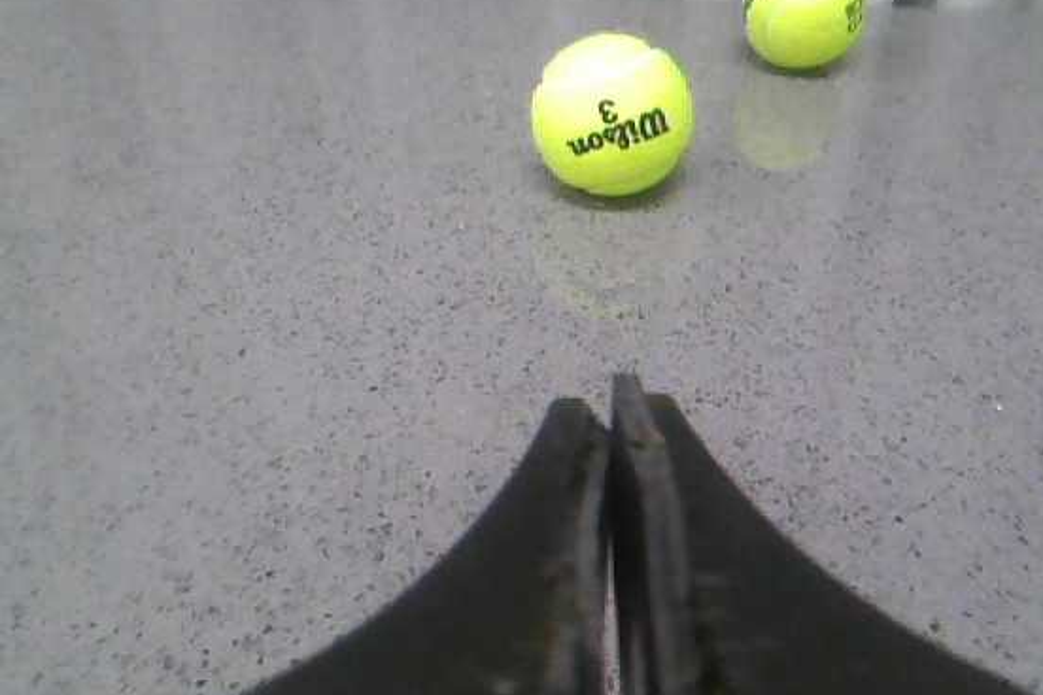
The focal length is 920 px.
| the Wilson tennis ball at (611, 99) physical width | 0.06 metres. |
